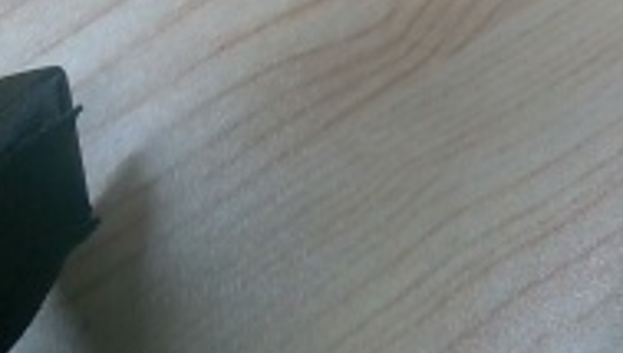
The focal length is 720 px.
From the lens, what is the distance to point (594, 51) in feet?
0.338

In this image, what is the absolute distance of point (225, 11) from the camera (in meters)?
0.110

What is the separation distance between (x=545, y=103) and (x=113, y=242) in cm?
6.4

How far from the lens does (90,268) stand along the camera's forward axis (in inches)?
3.99

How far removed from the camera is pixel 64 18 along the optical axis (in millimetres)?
112

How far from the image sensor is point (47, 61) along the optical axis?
110 mm

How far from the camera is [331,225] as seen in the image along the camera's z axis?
0.100 m

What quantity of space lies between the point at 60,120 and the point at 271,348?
0.039 meters

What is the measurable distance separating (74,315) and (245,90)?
1.50 inches

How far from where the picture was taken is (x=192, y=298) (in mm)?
99

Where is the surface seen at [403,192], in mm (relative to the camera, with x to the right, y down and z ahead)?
(13, 2, 100)

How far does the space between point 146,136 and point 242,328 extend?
0.100ft

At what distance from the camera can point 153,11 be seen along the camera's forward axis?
0.111 m

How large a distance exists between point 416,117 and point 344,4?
0.069 ft

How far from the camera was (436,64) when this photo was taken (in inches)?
4.12

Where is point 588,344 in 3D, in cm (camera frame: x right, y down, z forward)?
(3.7, 2.2, 9.3)

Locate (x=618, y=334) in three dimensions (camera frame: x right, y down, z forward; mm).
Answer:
(41, 21, 93)
